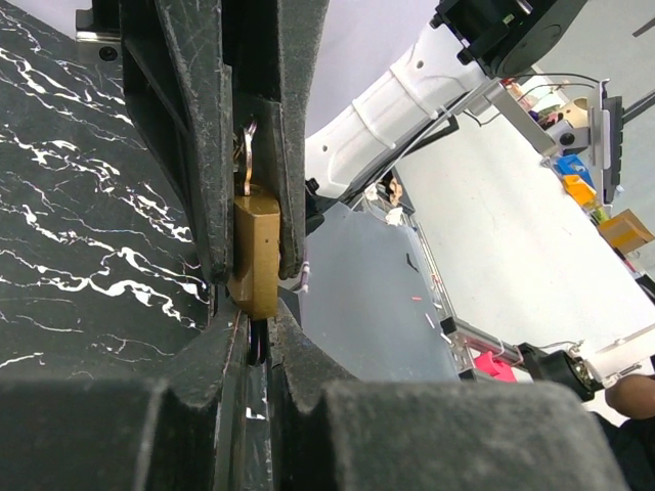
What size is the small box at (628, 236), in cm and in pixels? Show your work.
Real span: about 17.3 cm
Edges: (616, 216), (635, 249)
Apparent span = sqrt((635 - 616)^2 + (249 - 216)^2) = 38 px
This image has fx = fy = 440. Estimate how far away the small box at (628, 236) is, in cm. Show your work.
Distance = focal length * real span / apparent span = 440 * 17.3 / 38 = 200.3 cm
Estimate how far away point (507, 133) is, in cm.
273.5
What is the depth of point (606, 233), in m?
2.11
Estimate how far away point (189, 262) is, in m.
0.52
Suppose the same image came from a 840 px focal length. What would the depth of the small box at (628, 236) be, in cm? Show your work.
Distance = focal length * real span / apparent span = 840 * 17.3 / 38 = 382.4 cm
